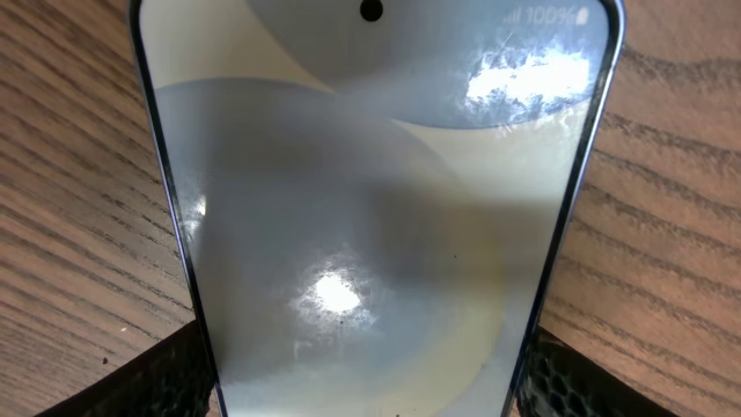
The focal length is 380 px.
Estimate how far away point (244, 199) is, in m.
0.07
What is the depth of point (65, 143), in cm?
7.4
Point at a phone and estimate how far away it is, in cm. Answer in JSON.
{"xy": [374, 125], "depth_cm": 6.5}
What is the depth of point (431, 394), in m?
0.09
